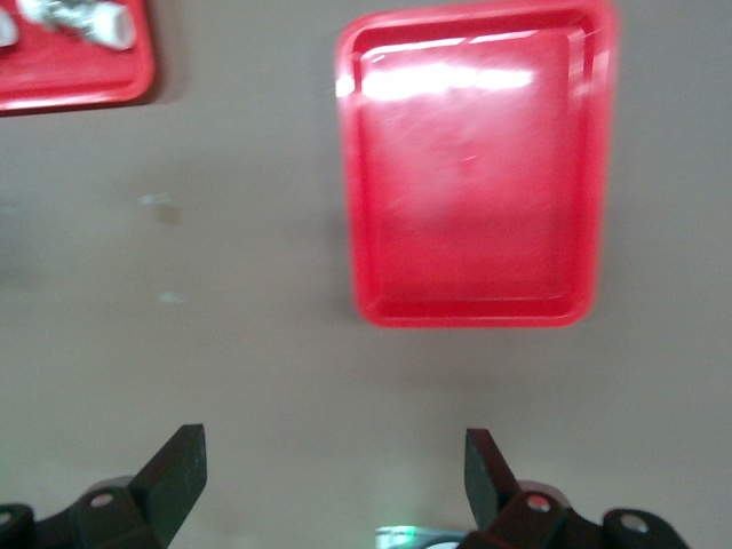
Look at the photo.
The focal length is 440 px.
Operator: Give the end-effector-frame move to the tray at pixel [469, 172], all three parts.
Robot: I'd say 4.9 inches right, 5.3 inches up and 13.3 inches forward.
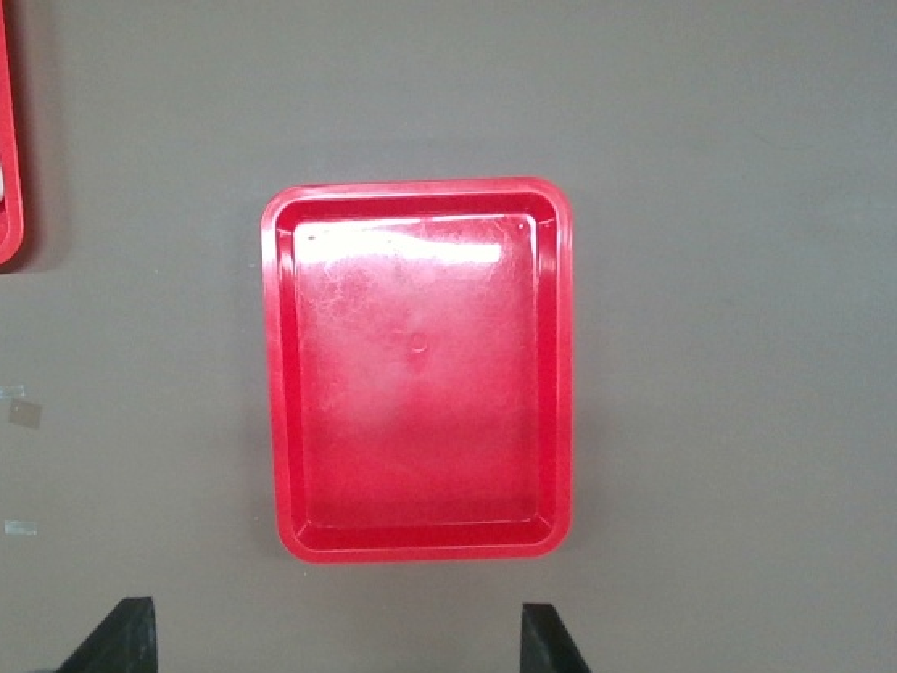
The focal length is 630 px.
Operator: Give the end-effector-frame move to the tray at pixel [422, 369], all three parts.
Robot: I'd say 1.9 inches right, 1.2 inches up and 16.1 inches forward.
